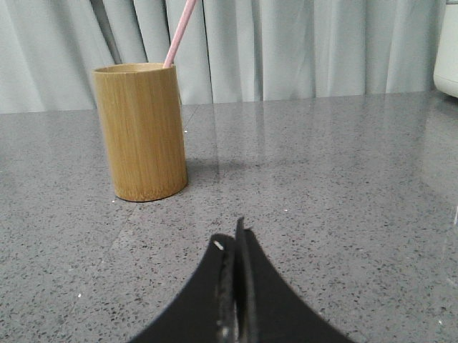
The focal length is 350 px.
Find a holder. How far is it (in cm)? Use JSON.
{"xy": [141, 131], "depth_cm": 33.6}
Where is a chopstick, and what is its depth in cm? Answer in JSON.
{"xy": [179, 32], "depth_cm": 33.5}
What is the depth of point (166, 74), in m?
0.34
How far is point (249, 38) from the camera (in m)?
0.73
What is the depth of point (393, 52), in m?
0.71
